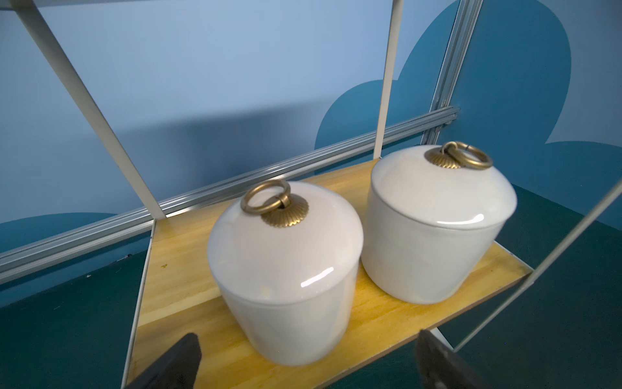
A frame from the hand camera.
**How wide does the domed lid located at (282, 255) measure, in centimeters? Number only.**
4.9

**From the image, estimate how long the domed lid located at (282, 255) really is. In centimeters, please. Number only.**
7.1

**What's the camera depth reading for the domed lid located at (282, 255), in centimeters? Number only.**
8.6

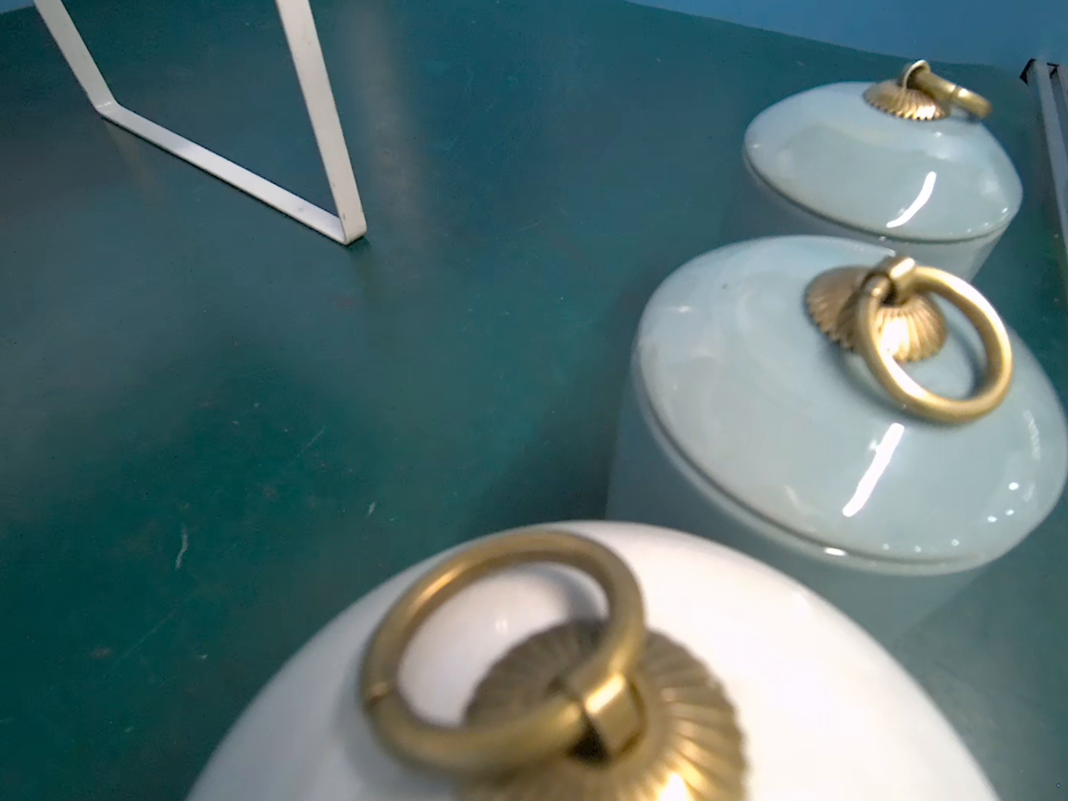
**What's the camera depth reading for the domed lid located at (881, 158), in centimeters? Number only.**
12.8

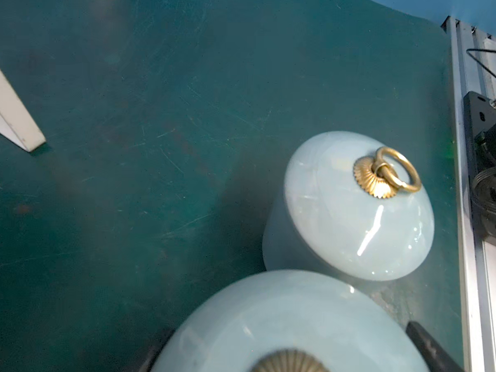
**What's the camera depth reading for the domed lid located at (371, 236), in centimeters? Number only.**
10.9

